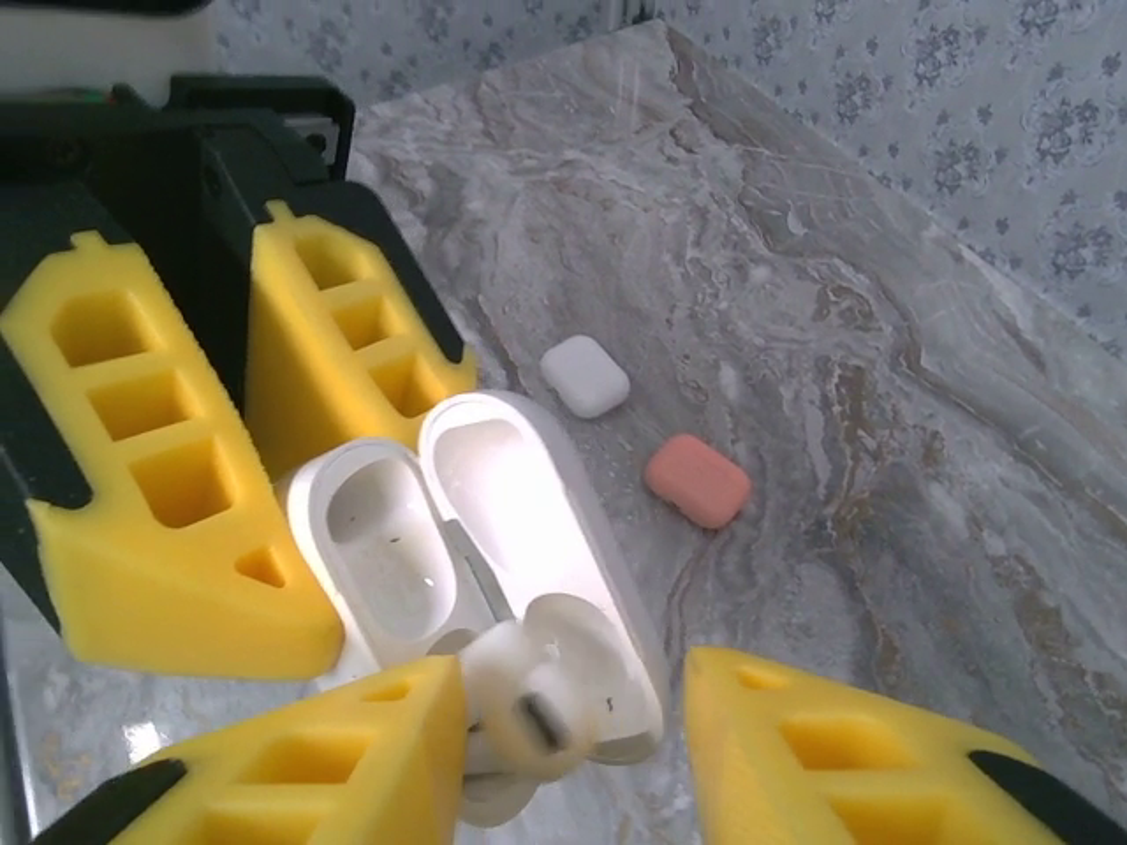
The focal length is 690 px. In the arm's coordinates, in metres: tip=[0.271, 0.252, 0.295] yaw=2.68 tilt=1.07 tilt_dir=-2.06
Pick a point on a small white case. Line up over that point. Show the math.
Small white case: at (585, 375)
Where the gripper would land: (573, 685)
Gap right in the picture ≈ 0.023 m
Gap up in the picture ≈ 0.264 m
Picture right, in the arm's axes = (cos(yaw), sin(yaw)) = (cos(2.68), sin(2.68)) = (-0.895, 0.445)
Picture up, in the arm's axes = (-sin(yaw), cos(yaw)) = (-0.445, -0.895)
Move = gap right × picture right + gap up × picture up = 0.023 × (-0.895, 0.445) + 0.264 × (-0.445, -0.895) = (-0.138, -0.226) m
Goal = tip + move = (0.271, 0.252) + (-0.138, -0.226) = (0.133, 0.026) m
Distance to move = √((-0.138)² + (-0.226)²) = 0.265 m
Lined up to begin with (within 0.02 m)? 0.265 ≥ 0.02, so no
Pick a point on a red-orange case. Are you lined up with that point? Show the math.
Red-orange case: at (698, 481)
Where the gripper would land: (573, 685)
Gap right in the picture ≈ 0.087 m
Gap up in the picture ≈ 0.184 m
Picture right, in the arm's axes = (cos(yaw), sin(yaw)) = (cos(2.68), sin(2.68)) = (-0.895, 0.445)
Picture up, in the arm's axes = (-sin(yaw), cos(yaw)) = (-0.445, -0.895)
Move = gap right × picture right + gap up × picture up = 0.087 × (-0.895, 0.445) + 0.184 × (-0.445, -0.895) = (-0.160, -0.126) m
Goal = tip + move = (0.271, 0.252) + (-0.160, -0.126) = (0.111, 0.126) m
Distance to move = √((-0.160)² + (-0.126)²) = 0.204 m
Lined up (within 0.02 m)? 0.204 ≥ 0.02, so no
